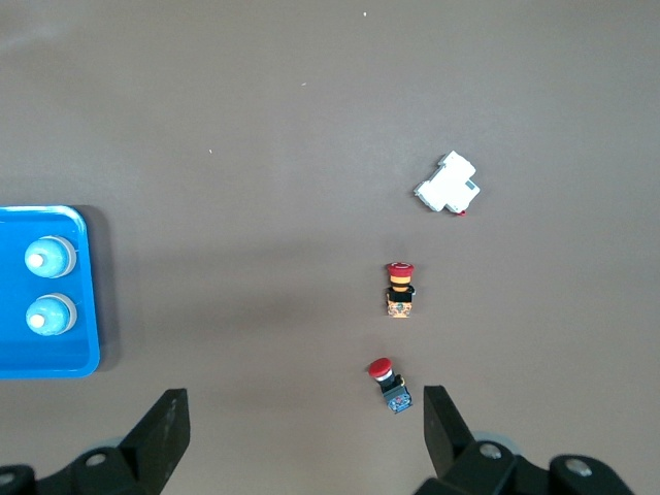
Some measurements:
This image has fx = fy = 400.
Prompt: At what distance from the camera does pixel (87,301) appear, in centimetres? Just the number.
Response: 58.8

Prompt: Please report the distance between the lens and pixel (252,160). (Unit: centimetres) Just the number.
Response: 58.8

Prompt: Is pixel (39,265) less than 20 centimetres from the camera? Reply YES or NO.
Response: NO

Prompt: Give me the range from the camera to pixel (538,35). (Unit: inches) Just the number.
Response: 21.9

